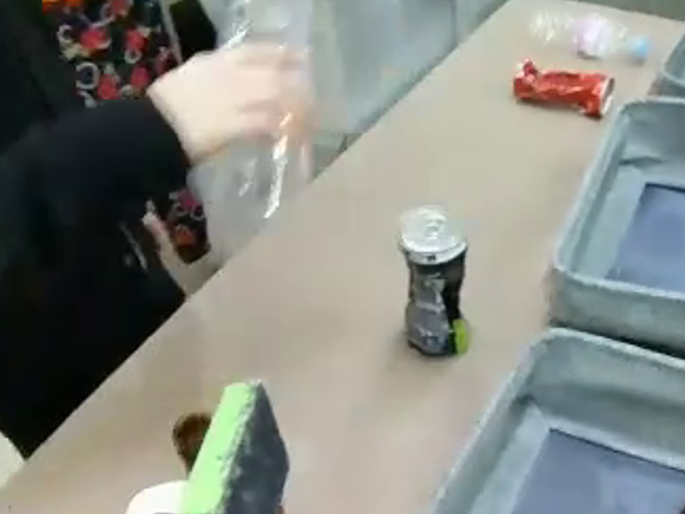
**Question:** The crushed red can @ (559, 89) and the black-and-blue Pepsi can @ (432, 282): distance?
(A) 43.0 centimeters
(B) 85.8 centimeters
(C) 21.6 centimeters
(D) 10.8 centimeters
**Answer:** (A)

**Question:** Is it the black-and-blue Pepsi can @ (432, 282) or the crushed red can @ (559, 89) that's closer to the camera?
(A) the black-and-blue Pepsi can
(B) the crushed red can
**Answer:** (A)

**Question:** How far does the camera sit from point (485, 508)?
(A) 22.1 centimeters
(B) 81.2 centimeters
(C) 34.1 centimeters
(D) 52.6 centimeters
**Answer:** (D)

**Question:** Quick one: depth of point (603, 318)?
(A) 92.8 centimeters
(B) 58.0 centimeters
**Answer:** (B)

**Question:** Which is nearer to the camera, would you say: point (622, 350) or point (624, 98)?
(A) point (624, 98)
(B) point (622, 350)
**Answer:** (B)

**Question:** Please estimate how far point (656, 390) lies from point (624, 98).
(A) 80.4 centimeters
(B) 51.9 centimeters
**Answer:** (B)

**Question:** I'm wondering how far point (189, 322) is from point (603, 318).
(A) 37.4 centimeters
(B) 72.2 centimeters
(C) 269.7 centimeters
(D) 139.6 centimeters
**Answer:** (A)

